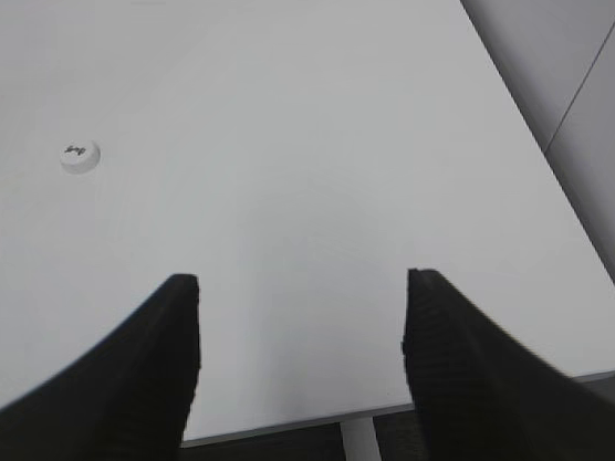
Question: The spot at [345, 293] is it farther from camera than the spot at [243, 23]?
1: Yes
2: No
Answer: 2: No

Question: For this image, determine the depth of the spot at [229, 232].
1: 400 mm
2: 142 mm
3: 672 mm
4: 239 mm
Answer: 1: 400 mm

Question: I want to know how far the spot at [446, 223] is from the camera.
1: 758 mm
2: 405 mm
3: 116 mm
4: 216 mm
Answer: 2: 405 mm

Question: Which lies at the greater depth: the spot at [485, 0] or the spot at [178, 182]?
1: the spot at [178, 182]
2: the spot at [485, 0]
Answer: 2: the spot at [485, 0]

Question: If I'm looking through this camera, how far away is the spot at [593, 231]?
1: 247 mm
2: 422 mm
3: 145 mm
4: 85 mm
Answer: 2: 422 mm

Question: How far apart are the spot at [593, 231] and the spot at [178, 182] in real space, point to point?
1: 188 mm
2: 559 mm
3: 324 mm
Answer: 3: 324 mm

